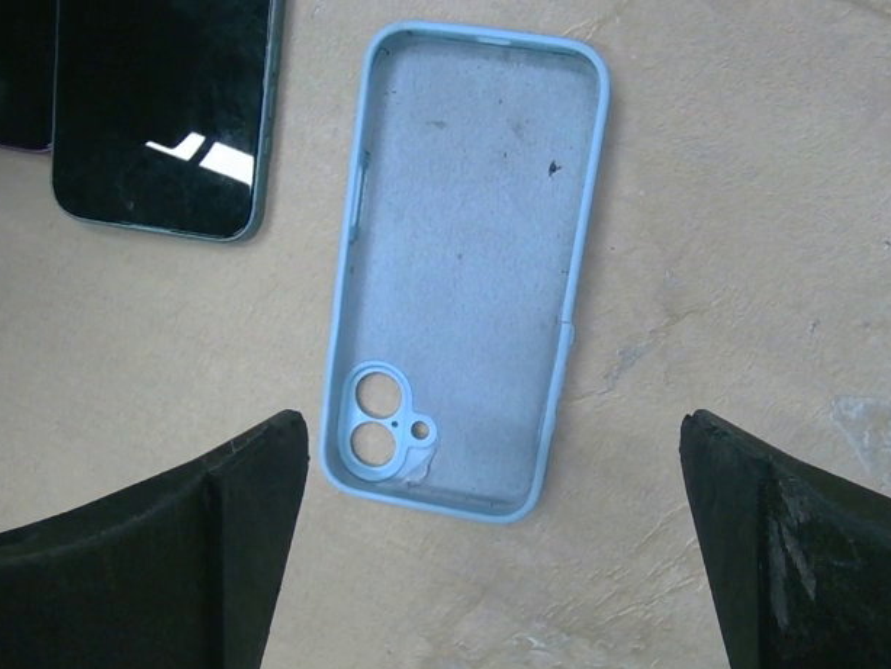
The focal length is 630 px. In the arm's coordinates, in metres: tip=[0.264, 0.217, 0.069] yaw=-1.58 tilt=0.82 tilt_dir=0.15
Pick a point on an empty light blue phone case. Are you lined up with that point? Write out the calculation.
Empty light blue phone case: at (469, 261)
Going straight down, the gripper lands at: (526, 389)
Gap right in the image ≈ -0.018 m
Gap up in the image ≈ 0.042 m
Image right, in the arm's axes = (cos(yaw), sin(yaw)) = (cos(-1.58), sin(-1.58)) = (-0.009, -1.000)
Image up, in the arm's axes = (-sin(yaw), cos(yaw)) = (1.000, -0.009)
Move = gap right × image right + gap up × image up = -0.018 × (-0.009, -1.000) + 0.042 × (1.000, -0.009) = (0.042, 0.018) m
Target = tip + move = (0.264, 0.217) + (0.042, 0.018) = (0.306, 0.235) m
Length of the move = √(0.042² + 0.018²) = 0.046 m
Lined up (within 0.02 m)? 0.046 ≥ 0.02, so no
